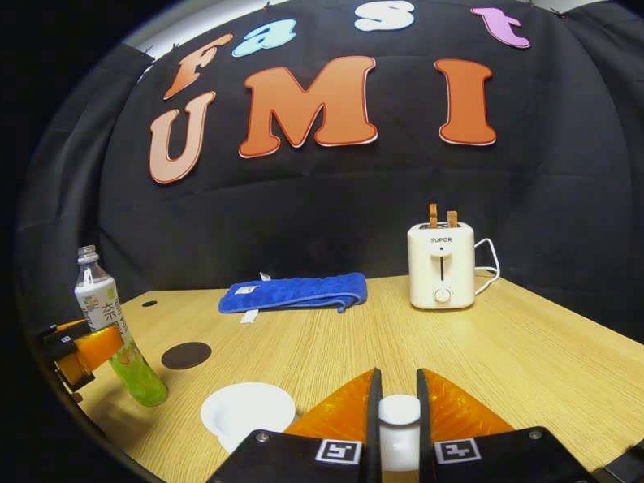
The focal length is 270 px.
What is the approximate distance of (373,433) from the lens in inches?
2.71

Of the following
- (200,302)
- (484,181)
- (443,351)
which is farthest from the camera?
(200,302)

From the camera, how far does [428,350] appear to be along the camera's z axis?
29.6cm

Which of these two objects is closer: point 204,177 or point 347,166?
point 347,166

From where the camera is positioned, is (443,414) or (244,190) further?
(244,190)

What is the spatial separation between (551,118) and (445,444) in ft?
2.714

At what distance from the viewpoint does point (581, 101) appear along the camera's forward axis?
325mm

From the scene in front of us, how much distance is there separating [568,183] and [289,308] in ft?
2.575

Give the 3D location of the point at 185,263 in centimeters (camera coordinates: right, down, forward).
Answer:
(-45.6, 6.9, 76.8)

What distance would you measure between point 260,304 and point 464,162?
630 millimetres

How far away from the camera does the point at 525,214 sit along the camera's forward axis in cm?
55.2

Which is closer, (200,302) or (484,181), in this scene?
(484,181)

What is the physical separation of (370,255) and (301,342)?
364mm

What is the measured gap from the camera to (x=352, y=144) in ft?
2.018

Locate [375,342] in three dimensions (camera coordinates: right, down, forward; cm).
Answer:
(7.3, 17.0, 35.3)

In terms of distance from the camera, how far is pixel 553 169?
0.458m

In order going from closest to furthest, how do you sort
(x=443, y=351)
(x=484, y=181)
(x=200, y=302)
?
(x=443, y=351) < (x=484, y=181) < (x=200, y=302)

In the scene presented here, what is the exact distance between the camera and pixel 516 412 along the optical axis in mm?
133

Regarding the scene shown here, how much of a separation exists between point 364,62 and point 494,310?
75.9cm

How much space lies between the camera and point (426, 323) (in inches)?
15.08

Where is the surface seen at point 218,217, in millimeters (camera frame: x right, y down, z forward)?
(-310, -82, 721)

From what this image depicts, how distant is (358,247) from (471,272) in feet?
1.072

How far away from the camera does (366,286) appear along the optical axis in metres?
0.624
